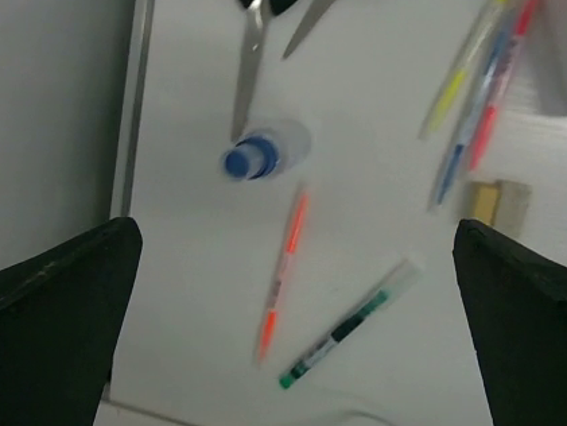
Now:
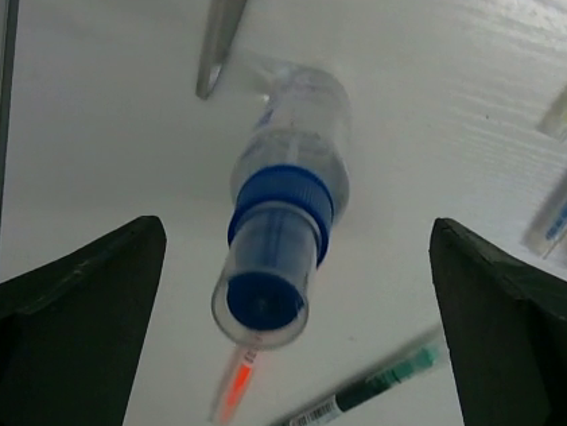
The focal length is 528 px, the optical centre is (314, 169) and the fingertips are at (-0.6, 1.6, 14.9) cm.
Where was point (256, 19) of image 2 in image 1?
[258, 99]
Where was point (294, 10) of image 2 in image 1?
[277, 92]
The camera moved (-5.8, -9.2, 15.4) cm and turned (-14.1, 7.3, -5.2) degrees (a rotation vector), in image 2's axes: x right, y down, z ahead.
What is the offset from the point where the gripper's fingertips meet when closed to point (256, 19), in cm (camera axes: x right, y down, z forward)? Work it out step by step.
In image 1: (258, 99)
Lens distortion: small
Corrected for the turn = (258, 99) rotated by (14.1, -7.3, 5.2) degrees = (196, -52)
Shift in y = -52 - 19 = -71 px
Pixels from centre = -52 - 169 = -221 px
Depth = (focal length × move down - pixels from centre × move ahead) / shift = (528 × (-9.2) - (-221) × 15.4) / (-71) = (-4857.6 - (-3403.4)) / (-71) = -1454.2 / (-71) = 20.5 cm
Right of the camera = (x - centre x) × depth / focal length = (256 - 314) × 20.5 / 528 = -2.3 cm
Down from the camera = (y - centre y) × depth / focal length = (19 - 169) × 20.5 / 528 = -5.8 cm
From the fingertips = (right, down, depth) - fingertips = (-2.3, -5.8, 20.5) - (-0.6, 1.6, 14.9) = (-1.7, -7.4, 5.6) cm
Would the fingertips close on that exact spot? no
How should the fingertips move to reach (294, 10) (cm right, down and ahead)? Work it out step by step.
In image 1: (277, 92)
Lens distortion: small
Corrected for the turn = (277, 92) rotated by (14.1, -7.3, 5.2) degrees = (217, -58)
Shift in x = 217 - 294 = -77 px
Pixels from centre = 217 - 314 = -97 px
Depth = (focal length × move right - pixels from centre × move ahead) / shift = (528 × (-5.8) - (-97) × 15.4) / (-77) = (-3062.4 - (-1493.8)) / (-77) = -1568.6 / (-77) = 20.4 cm
Right of the camera = (x - centre x) × depth / focal length = (294 - 314) × 20.4 / 528 = -0.8 cm
Down from the camera = (y - centre y) × depth / focal length = (10 - 169) × 20.4 / 528 = -6.1 cm
From the fingertips = (right, down, depth) - fingertips = (-0.8, -6.1, 20.4) - (-0.6, 1.6, 14.9) = (-0.2, -7.7, 5.5) cm
Would the fingertips close on that exact spot? no
